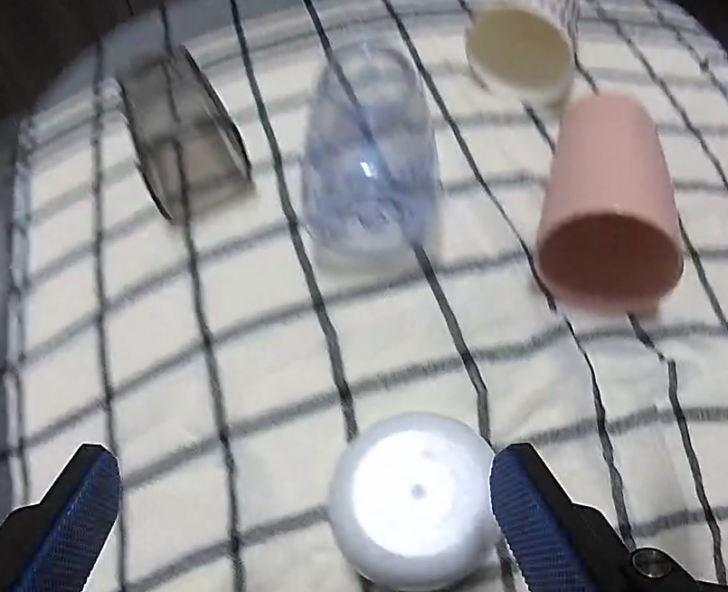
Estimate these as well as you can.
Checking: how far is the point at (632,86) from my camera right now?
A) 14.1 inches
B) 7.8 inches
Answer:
A
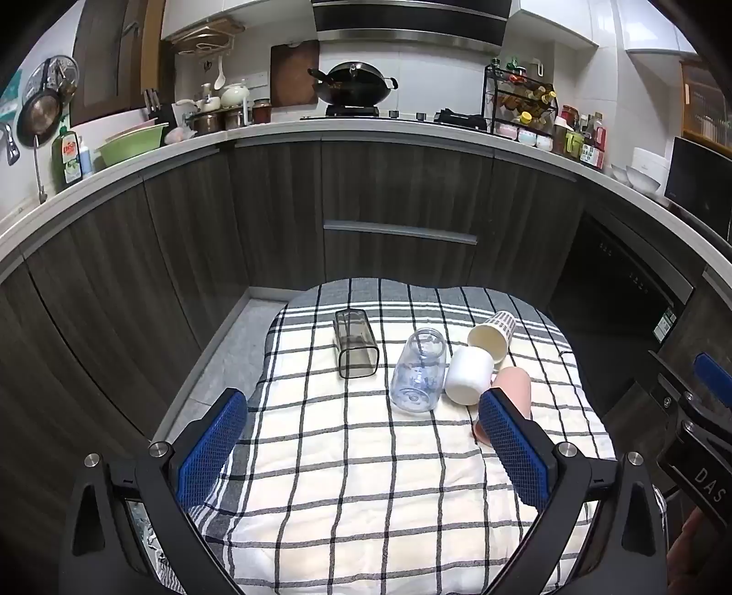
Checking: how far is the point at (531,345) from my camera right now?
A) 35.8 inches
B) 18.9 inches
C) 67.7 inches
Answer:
B
